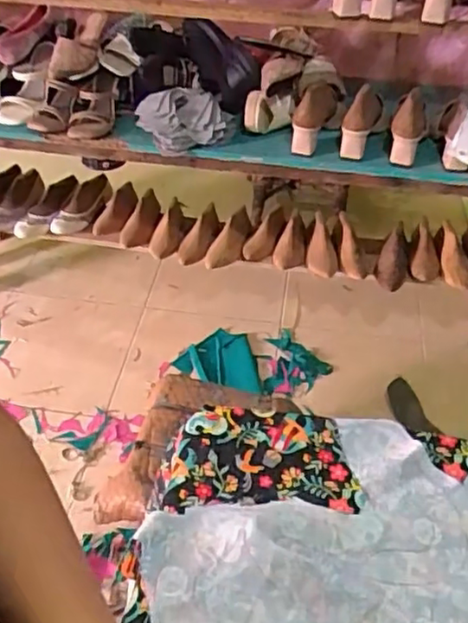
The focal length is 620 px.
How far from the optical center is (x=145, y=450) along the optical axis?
1.16m

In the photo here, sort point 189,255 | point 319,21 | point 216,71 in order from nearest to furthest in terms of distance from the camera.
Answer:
point 319,21 < point 216,71 < point 189,255

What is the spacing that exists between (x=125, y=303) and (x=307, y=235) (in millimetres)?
636

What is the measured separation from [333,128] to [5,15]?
0.82 m

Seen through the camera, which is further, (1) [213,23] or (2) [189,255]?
(2) [189,255]

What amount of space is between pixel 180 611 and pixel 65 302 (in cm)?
132.2

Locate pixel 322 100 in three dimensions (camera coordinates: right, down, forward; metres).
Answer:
(0.173, -0.415, 1.219)

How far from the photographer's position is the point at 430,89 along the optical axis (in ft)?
4.74

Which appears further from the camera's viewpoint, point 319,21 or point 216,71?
point 216,71

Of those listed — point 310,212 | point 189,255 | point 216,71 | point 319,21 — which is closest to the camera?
point 319,21

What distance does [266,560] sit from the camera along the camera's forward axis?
54.3 centimetres

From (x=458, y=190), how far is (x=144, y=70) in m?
0.73

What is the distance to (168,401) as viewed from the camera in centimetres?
123.2

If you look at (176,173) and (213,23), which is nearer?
(213,23)

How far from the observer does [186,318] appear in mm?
1796

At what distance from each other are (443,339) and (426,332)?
0.155 feet

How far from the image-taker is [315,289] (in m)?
1.91

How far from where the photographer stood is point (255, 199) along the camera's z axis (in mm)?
2077

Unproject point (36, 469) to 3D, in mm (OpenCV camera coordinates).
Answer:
(-112, 90, 355)

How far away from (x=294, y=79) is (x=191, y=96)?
0.22 metres

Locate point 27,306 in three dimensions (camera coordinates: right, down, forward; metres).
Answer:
(-0.579, -0.015, 1.750)

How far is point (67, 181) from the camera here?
5.590ft

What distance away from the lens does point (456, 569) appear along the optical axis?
22.46 inches
